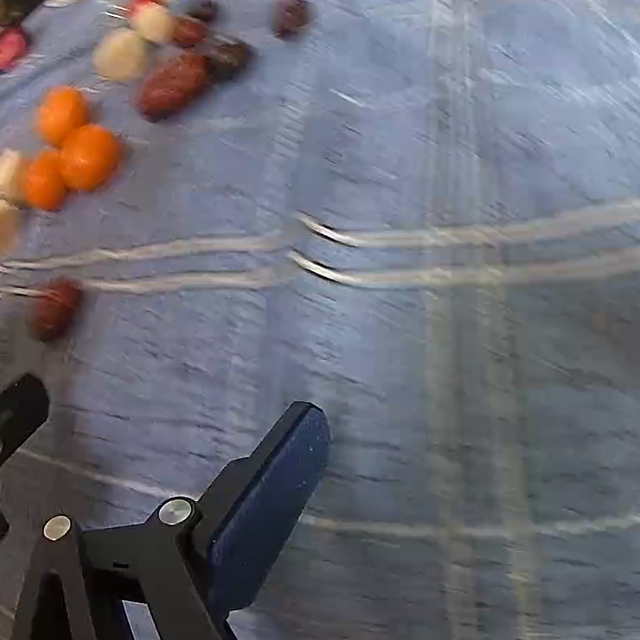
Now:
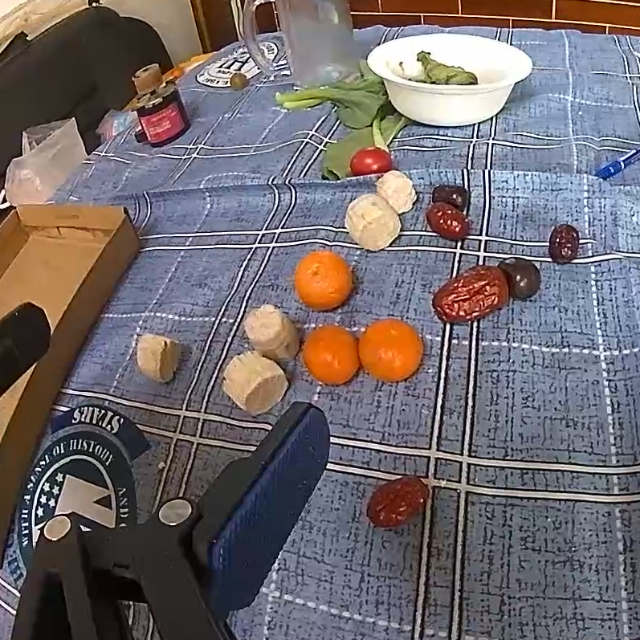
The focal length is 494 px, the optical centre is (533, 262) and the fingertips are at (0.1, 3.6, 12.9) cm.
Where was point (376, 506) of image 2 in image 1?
[31, 316]
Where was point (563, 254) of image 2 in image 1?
[287, 27]
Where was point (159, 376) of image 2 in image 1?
out of view
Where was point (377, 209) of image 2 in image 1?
[124, 40]
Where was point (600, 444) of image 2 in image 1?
[249, 209]
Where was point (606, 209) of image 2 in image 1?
out of view
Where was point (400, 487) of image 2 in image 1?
[47, 295]
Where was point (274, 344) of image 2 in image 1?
[7, 185]
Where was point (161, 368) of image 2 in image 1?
out of view
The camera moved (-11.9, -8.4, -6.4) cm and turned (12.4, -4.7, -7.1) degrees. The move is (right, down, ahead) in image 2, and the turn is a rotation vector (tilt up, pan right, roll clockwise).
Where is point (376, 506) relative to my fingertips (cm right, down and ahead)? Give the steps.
Match in image 1: (31, 316)
Lens distortion: too large to triangulate
Depth by eye: about 18.9 cm
Right of the camera: about -6.8 cm
Down from the camera: about 10.6 cm
From the fingertips = (right, down, depth) - fingertips = (-6.8, 10.6, 18.9) - (0.1, 3.6, 12.9) = (-6.9, 7.0, 6.0) cm
Between the fingers? no
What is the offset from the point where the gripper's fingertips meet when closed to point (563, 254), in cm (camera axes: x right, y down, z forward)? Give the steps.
Match in image 1: (287, 27)
Lens distortion: too large to triangulate
Depth by eye: about 31.0 cm
Right of the camera = (x - centre x) * depth / focal length = (563 - 533) * 31.0 / 494 = 1.9 cm
Down from the camera = (y - centre y) * depth / focal length = (254 - 262) * 31.0 / 494 = -0.5 cm
From the fingertips = (right, down, depth) - fingertips = (1.9, -0.5, 31.0) - (0.1, 3.6, 12.9) = (1.8, -4.1, 18.1) cm
Between the fingers? no
